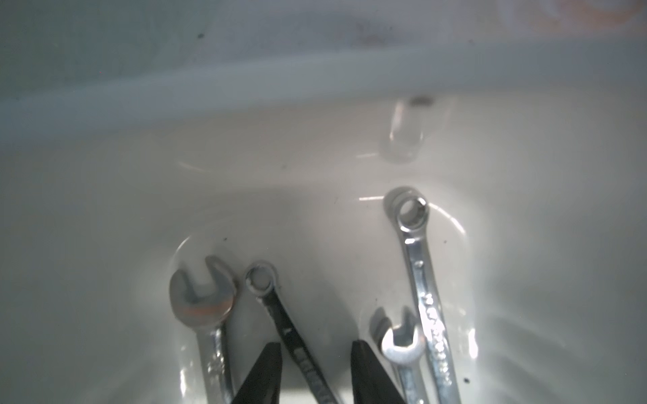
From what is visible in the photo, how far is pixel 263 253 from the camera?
91 millimetres

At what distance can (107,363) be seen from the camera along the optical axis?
94mm

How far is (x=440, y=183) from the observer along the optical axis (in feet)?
0.295

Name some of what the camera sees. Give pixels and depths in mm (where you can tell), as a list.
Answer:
- long ring wrench (420, 273)
- dark slim wrench (280, 325): 93 mm
- broad open-ended wrench (201, 297): 91 mm
- small wrench (400, 345): 95 mm

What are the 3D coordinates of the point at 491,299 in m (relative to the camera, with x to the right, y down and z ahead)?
(0.074, 0.033, 0.096)

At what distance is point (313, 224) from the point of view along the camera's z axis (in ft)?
0.296

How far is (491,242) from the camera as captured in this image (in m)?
0.093

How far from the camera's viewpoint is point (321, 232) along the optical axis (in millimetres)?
91

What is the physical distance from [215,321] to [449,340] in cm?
9.9

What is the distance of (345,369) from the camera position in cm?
9.7

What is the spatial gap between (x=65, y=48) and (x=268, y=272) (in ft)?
0.348

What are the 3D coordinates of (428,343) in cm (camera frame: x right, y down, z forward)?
(4.7, 5.1, 9.6)

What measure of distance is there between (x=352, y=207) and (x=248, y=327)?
0.062m

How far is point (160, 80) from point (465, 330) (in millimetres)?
154

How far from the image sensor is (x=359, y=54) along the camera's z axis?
3.32 inches
